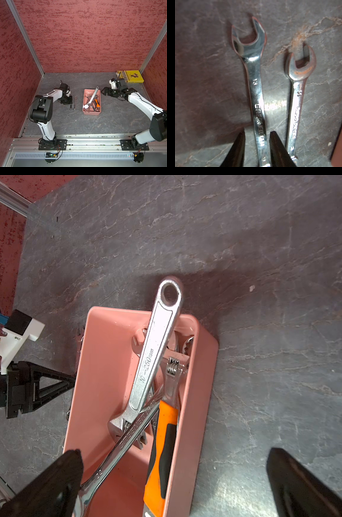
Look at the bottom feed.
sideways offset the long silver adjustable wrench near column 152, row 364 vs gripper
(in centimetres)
Left 2.2cm
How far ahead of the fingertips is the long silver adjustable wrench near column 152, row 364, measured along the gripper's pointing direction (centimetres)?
12.3cm
